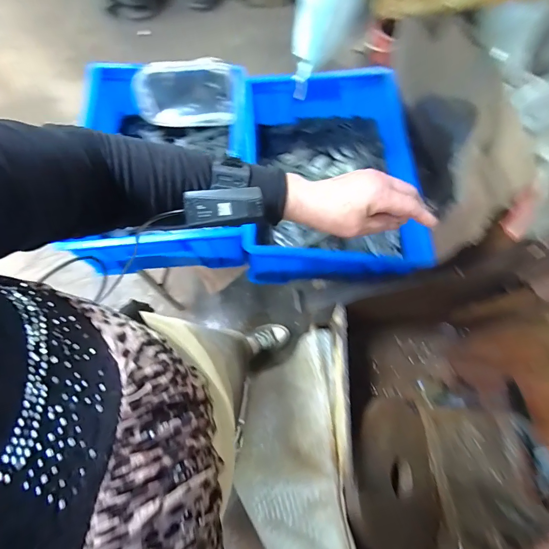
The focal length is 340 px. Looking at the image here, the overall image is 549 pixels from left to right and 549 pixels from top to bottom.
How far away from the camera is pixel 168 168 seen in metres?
0.310

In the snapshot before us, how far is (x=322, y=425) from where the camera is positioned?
1.600 ft

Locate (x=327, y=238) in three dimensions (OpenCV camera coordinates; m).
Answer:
(0.096, -0.066, 0.611)

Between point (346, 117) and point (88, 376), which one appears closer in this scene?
point (88, 376)

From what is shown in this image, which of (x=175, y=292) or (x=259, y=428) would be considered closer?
(x=259, y=428)

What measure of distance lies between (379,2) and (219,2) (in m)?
1.912

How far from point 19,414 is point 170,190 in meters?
0.211

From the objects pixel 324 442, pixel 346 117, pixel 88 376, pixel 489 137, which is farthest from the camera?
pixel 346 117

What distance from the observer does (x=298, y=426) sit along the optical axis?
522 mm

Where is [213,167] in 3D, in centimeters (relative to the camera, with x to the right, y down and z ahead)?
(-6.0, -10.4, 32.6)

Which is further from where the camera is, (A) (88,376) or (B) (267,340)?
(B) (267,340)

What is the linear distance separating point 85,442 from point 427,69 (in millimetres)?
654

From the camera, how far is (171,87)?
66.6 cm

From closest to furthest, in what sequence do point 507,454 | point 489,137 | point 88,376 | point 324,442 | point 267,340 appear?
point 88,376
point 507,454
point 489,137
point 324,442
point 267,340

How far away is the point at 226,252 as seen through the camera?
609 millimetres

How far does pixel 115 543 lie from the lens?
0.166 m

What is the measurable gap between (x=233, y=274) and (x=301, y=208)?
83.3 cm

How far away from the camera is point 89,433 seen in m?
0.176

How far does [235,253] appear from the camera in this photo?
0.616m

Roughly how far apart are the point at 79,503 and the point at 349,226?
301 millimetres

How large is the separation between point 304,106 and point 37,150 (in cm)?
61.2

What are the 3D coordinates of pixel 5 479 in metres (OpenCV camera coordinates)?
(-0.117, 0.089, 0.146)

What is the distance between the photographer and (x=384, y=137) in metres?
0.755
